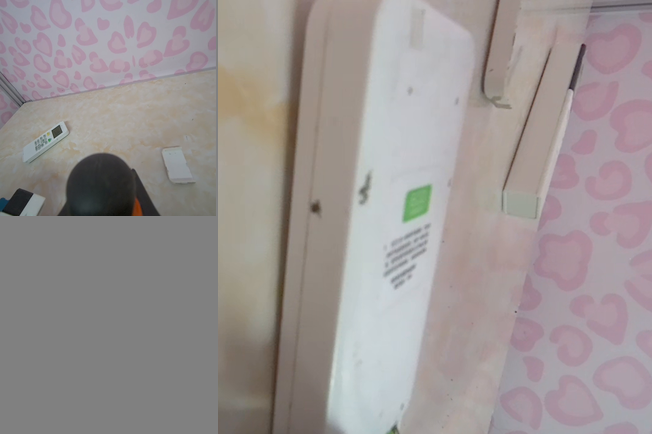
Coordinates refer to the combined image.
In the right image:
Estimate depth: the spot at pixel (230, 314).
0.070 m
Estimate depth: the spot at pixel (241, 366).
0.075 m
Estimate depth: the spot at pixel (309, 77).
0.071 m
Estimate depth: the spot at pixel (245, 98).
0.064 m
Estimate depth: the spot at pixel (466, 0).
0.168 m
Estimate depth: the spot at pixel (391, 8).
0.072 m
